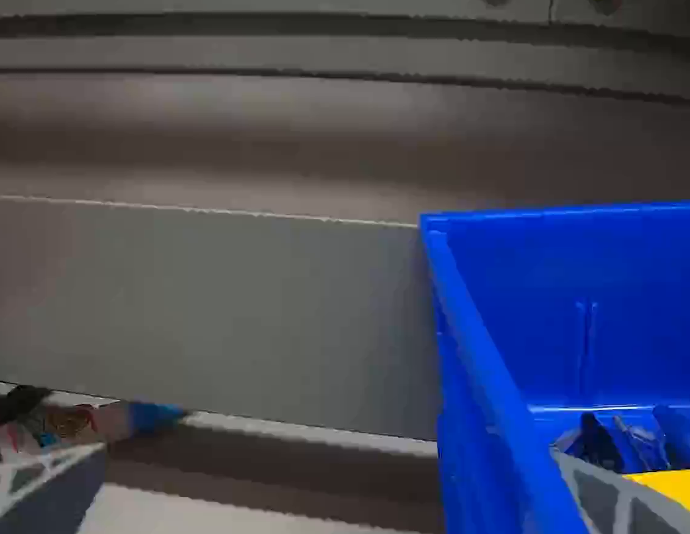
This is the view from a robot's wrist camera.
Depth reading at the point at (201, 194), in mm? The distance from the camera to the point at (201, 194) is 337 millimeters.
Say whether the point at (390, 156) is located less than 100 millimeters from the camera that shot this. no
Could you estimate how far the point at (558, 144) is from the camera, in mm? The camera's distance to the point at (558, 144) comes out to 306 millimeters.
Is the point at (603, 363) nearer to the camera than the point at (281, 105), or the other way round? Between the point at (281, 105) and the point at (603, 363), the one more in the foreground is the point at (603, 363).
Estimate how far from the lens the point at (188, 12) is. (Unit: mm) The point at (188, 12) appears at a camera distance of 210 millimeters.
